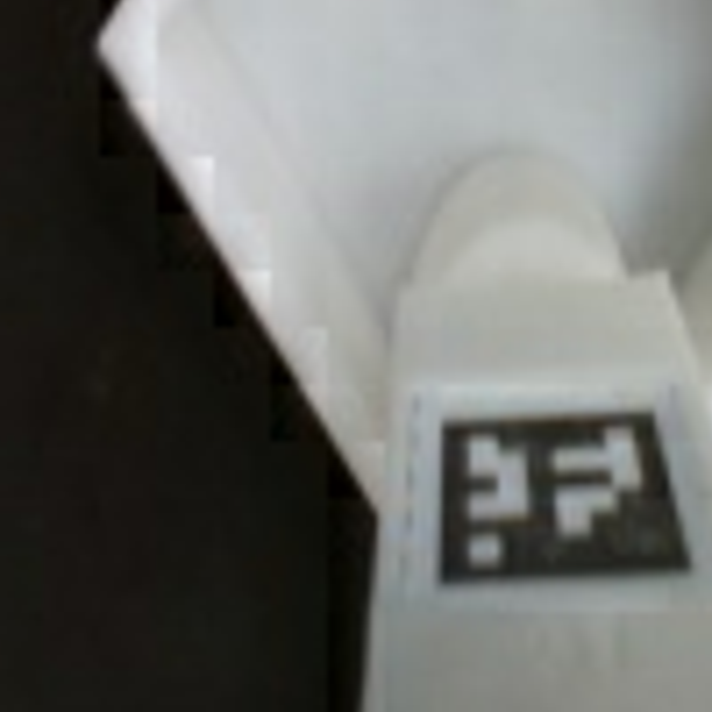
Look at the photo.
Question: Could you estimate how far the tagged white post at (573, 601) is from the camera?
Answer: 7.5 cm

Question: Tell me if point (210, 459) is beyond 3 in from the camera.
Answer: yes

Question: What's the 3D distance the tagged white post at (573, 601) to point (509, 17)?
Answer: 8.3 cm

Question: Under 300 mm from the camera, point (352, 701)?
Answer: yes

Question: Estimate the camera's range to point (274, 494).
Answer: 16.7 cm

